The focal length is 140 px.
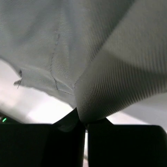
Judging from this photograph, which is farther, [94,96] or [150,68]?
[94,96]

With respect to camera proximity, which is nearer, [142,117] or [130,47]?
[130,47]

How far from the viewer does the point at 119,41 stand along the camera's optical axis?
8.4 cm

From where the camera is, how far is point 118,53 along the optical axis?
8.6 centimetres

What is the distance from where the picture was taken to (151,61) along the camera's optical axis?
0.247ft

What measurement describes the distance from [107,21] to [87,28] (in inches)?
0.64

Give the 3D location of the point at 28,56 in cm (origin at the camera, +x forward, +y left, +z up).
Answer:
(16.3, 6.4, 3.1)

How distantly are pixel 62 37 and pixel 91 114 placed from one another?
6.9cm

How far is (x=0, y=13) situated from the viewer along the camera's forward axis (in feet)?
0.440

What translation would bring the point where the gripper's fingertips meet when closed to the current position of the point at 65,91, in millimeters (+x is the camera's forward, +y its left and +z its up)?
(24, 28, 8)

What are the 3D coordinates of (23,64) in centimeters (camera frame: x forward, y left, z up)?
(17.9, 7.6, 2.5)

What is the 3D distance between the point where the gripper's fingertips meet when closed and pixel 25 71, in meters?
0.102

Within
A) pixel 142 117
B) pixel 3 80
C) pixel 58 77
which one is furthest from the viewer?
pixel 3 80

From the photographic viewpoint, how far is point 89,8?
85mm

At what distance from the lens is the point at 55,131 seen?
41 millimetres

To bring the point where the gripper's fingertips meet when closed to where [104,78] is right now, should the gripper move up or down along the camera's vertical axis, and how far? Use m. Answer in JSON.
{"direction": "up", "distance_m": 0.021}

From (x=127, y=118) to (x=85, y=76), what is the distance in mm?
75

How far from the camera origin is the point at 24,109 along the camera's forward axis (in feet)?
1.140

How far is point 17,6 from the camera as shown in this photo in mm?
120

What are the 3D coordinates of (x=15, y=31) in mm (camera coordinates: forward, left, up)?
(146, 71, 54)

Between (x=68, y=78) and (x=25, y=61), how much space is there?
2.61 inches

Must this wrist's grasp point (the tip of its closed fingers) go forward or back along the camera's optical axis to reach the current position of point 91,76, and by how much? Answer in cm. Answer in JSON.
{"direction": "back", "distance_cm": 4.6}

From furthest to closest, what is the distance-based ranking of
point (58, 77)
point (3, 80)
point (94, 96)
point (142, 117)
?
point (3, 80)
point (58, 77)
point (142, 117)
point (94, 96)

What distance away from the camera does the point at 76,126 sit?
0.242 feet

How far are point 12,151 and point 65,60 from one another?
0.355 ft

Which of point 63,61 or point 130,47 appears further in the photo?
point 63,61

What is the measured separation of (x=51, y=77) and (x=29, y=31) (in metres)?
0.056
